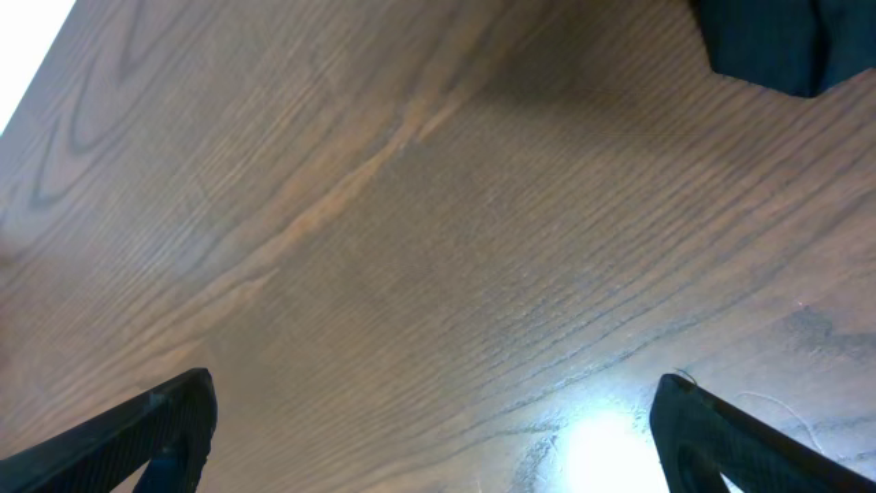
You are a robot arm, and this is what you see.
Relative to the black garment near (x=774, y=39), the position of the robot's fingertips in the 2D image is lower.
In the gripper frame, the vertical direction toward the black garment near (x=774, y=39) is up.
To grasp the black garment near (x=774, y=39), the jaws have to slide right.
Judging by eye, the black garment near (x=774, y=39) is 184 mm from the camera.
